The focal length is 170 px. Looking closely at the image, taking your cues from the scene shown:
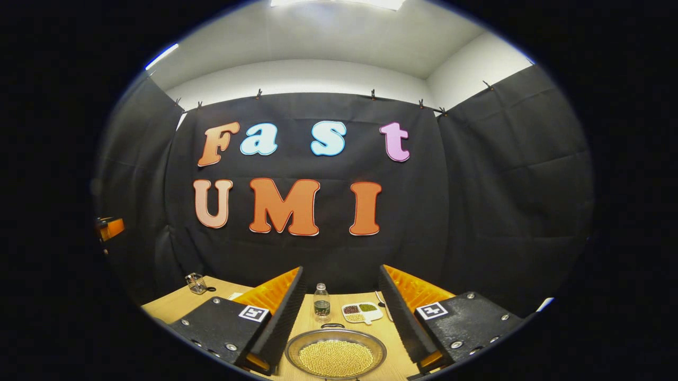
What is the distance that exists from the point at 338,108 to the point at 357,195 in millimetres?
628

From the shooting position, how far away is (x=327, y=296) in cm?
47.9

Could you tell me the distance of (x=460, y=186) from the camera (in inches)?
32.91

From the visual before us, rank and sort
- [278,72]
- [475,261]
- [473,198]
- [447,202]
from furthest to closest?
[278,72] > [447,202] > [473,198] > [475,261]

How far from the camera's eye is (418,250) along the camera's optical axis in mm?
846

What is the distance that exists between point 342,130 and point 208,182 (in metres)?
0.855

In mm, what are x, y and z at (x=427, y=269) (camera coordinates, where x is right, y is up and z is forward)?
(524, -511, 825)

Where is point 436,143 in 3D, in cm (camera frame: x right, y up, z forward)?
(65.4, 39.0, 96.1)

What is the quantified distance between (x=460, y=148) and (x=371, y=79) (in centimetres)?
124.8

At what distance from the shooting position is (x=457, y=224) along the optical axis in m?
0.811

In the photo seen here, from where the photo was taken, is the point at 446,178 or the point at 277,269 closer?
the point at 277,269

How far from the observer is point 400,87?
4.786ft

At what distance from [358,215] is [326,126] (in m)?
0.581

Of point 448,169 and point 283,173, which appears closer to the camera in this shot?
point 283,173

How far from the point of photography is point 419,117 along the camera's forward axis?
1.003m

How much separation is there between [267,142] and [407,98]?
156.6 cm

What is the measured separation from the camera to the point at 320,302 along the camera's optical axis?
45.4 centimetres

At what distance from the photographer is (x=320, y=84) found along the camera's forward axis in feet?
3.963

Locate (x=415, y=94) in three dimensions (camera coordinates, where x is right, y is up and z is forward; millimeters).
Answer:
(885, 1321, 1506)

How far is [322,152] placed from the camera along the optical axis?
0.861 metres

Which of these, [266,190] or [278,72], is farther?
[278,72]

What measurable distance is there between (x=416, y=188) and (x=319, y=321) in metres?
0.892

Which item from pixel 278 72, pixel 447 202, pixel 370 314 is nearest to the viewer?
pixel 370 314
